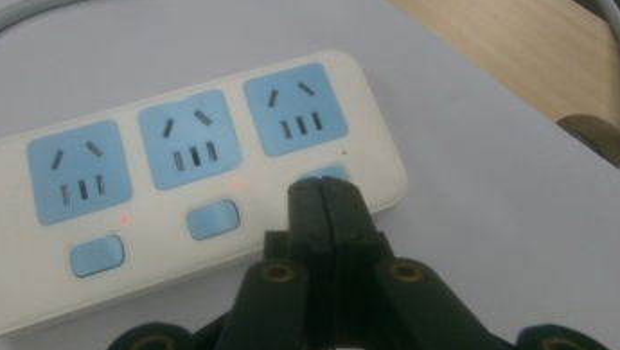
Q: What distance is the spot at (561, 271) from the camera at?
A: ~17.9cm
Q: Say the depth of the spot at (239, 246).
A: ~13.8cm
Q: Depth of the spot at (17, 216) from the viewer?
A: ~13.2cm
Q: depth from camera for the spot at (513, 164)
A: ~19.2cm
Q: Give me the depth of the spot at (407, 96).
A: ~19.7cm
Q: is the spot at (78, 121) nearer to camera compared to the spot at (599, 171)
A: yes
